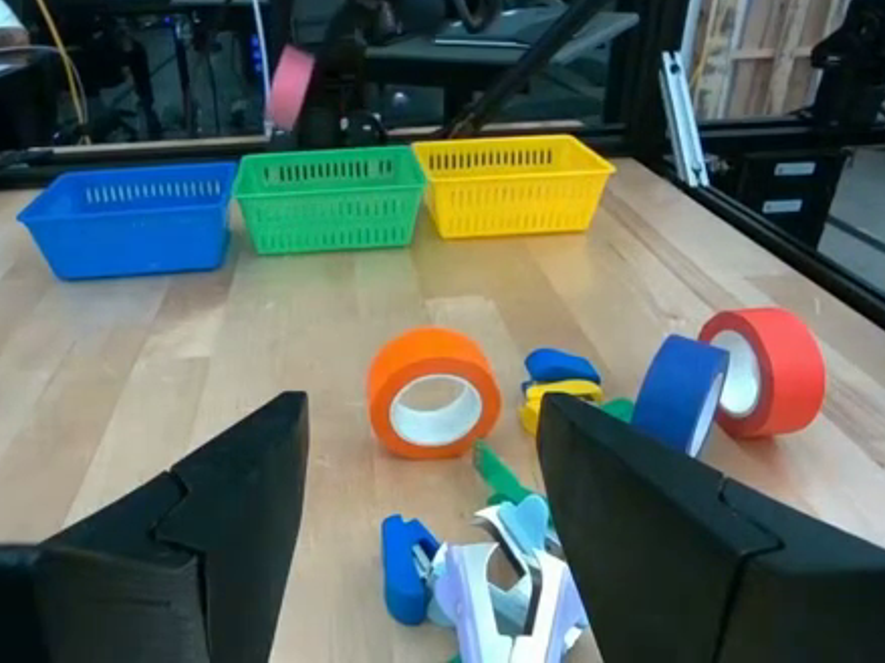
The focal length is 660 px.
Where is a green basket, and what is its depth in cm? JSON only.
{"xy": [325, 200], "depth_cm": 49.7}
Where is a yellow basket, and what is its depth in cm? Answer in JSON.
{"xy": [519, 186], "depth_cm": 51.7}
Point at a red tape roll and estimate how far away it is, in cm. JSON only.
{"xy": [773, 391], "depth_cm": 29.2}
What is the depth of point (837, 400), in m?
0.337
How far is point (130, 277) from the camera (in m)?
0.508
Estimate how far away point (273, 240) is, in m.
0.520
